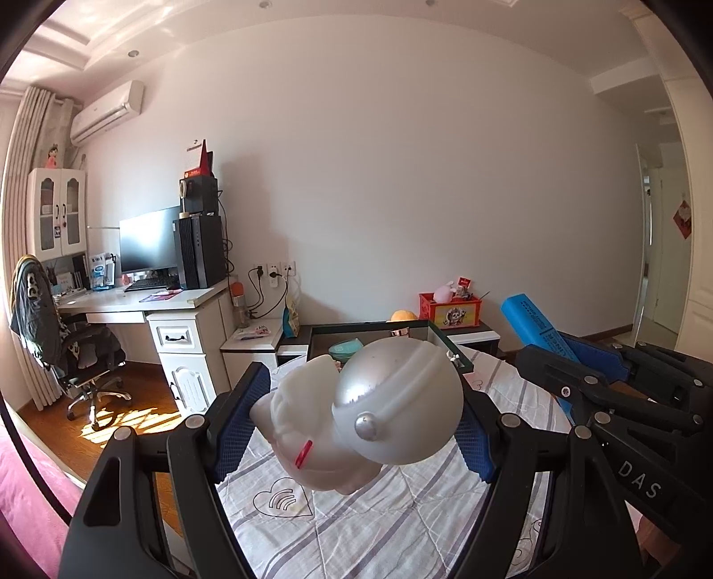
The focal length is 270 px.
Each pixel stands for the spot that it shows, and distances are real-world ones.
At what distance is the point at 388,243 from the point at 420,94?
3.377 feet

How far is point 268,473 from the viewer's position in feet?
0.914

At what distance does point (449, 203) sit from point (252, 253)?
123.0 centimetres

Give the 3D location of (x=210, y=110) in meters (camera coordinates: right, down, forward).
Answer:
(-0.913, -1.191, 1.329)

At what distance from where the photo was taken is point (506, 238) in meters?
1.604

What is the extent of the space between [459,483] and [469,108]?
1972mm

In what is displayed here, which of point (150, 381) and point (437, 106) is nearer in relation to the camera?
point (437, 106)

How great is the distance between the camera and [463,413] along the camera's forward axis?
0.083 metres

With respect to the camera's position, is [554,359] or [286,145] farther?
[286,145]

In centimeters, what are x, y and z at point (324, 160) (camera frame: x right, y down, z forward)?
(-15.1, -77.0, 145.7)

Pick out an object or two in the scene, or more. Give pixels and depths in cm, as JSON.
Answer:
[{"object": "white figurine", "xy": [356, 414], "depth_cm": 6.7}]

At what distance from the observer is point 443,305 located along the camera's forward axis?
1455mm

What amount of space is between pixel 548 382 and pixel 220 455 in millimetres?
137

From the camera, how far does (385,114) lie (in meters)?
1.408

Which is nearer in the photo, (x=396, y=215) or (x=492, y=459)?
(x=492, y=459)

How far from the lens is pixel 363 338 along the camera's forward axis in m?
0.632

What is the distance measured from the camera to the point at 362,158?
1.466 metres

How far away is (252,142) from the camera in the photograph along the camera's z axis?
140.6 centimetres
